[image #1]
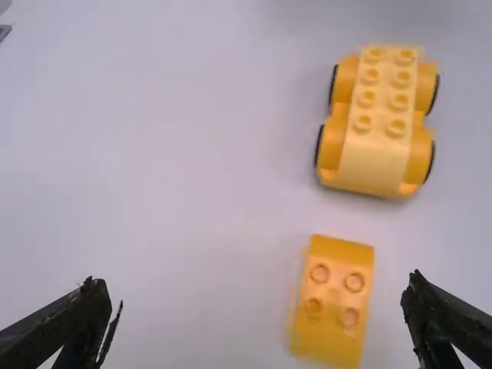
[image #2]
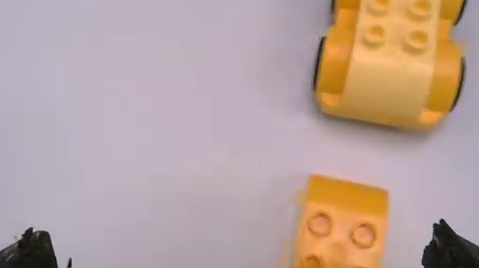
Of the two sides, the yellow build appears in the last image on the right.
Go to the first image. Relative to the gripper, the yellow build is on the right.
